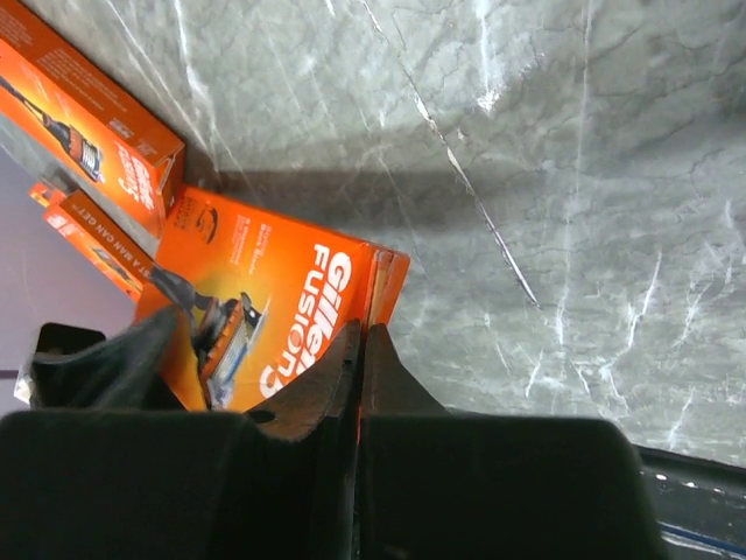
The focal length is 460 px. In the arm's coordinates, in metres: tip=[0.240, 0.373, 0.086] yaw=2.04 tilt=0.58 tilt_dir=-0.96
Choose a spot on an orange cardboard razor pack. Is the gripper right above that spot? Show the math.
Orange cardboard razor pack: at (55, 93)
Where the gripper would land: (394, 295)
Offset right in the image ≈ -0.231 m
Offset up in the image ≈ -0.011 m, ignoring height (the point only appears above the landing spot because of the viewpoint)
Image right, in the arm's axes = (cos(yaw), sin(yaw)) = (cos(2.04), sin(2.04)) = (-0.452, 0.892)
Image up, in the arm's axes = (-sin(yaw), cos(yaw)) = (-0.892, -0.452)
Move = offset right × image right + offset up × image up = -0.231 × (-0.452, 0.892) + (-0.011) × (-0.892, -0.452) = (0.114, -0.201) m
New position = tip + move = (0.240, 0.373) + (0.114, -0.201) = (0.354, 0.172) m
Distance to move = √(0.114² + (-0.201)²) = 0.231 m
Lined up (within 0.02 m)? 0.231 ≥ 0.02, so no
